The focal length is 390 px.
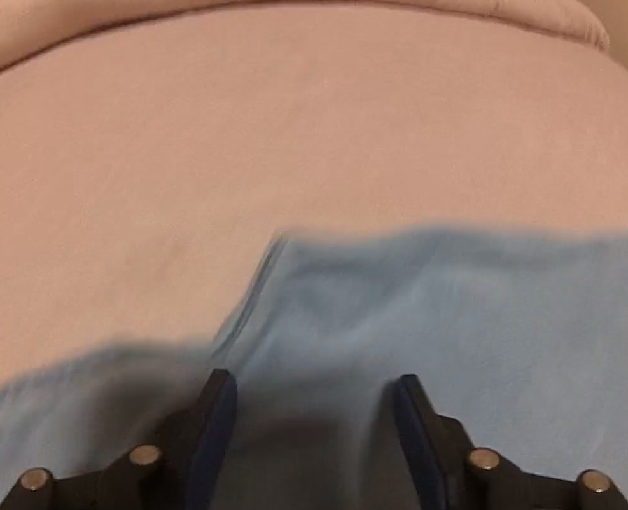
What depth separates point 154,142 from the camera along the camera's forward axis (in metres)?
0.181

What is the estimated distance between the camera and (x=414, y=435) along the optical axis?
8.9 centimetres

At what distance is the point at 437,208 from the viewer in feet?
0.559

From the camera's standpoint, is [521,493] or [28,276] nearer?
[521,493]

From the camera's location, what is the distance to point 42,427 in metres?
0.094

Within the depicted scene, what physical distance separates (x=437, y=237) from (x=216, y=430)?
110mm

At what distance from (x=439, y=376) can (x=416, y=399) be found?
27mm

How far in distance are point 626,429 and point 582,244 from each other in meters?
0.097

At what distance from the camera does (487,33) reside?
37.6 cm

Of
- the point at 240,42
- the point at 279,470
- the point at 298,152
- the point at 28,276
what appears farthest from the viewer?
the point at 240,42

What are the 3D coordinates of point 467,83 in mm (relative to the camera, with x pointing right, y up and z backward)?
(117, 135, -267)

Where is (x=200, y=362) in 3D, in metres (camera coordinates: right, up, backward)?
(-0.035, -0.033, -0.114)

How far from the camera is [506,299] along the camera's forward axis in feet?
0.466

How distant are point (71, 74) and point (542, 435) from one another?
1.152 feet

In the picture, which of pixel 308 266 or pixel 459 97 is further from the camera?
pixel 459 97

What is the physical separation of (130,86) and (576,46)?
0.641 meters

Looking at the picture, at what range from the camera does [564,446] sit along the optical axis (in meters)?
0.106

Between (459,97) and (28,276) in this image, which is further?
(459,97)

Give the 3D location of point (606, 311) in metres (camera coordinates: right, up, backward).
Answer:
(0.136, -0.024, -0.144)

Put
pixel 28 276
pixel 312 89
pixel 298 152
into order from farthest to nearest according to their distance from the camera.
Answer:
1. pixel 312 89
2. pixel 298 152
3. pixel 28 276

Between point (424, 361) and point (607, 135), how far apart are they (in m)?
0.308

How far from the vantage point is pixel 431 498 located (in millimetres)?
68

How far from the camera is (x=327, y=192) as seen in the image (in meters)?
0.168
